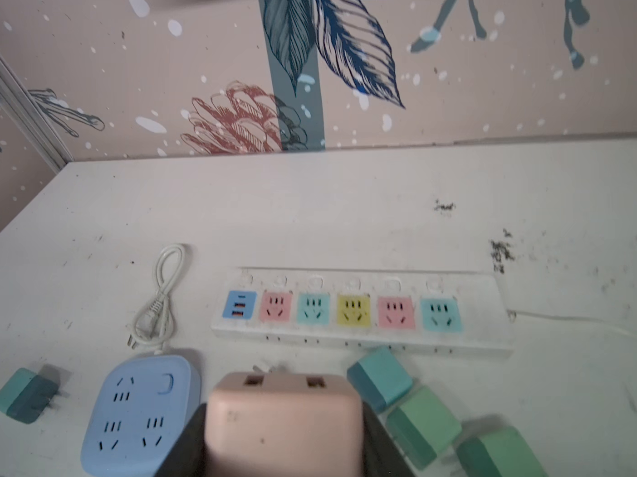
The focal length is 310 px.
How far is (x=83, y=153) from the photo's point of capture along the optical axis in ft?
2.22

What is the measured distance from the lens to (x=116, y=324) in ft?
1.21

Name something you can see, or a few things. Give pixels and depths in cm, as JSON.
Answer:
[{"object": "pink plug", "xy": [283, 437], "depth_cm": 7.4}, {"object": "scuffed white table", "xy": [320, 201], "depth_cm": 48.4}, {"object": "power strip", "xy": [363, 326], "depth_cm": 31.3}, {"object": "green plugs", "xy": [422, 423], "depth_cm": 25.9}]

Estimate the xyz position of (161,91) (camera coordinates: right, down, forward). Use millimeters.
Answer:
(-308, -268, 567)

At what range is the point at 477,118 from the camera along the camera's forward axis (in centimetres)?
55.5

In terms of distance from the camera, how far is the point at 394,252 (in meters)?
0.41

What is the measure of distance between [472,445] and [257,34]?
0.56 m

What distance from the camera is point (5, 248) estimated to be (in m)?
0.48

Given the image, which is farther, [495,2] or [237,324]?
[495,2]

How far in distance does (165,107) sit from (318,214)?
393mm

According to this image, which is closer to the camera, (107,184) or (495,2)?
(495,2)

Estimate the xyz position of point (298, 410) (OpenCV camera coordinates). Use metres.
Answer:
(-0.005, 0.040, 0.076)

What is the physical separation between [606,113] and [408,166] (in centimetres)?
30.7

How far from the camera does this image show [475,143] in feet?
1.90

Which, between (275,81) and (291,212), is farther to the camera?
(275,81)

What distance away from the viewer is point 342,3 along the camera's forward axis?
1.510 feet

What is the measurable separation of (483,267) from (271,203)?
0.30 metres

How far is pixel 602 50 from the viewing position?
0.48 meters
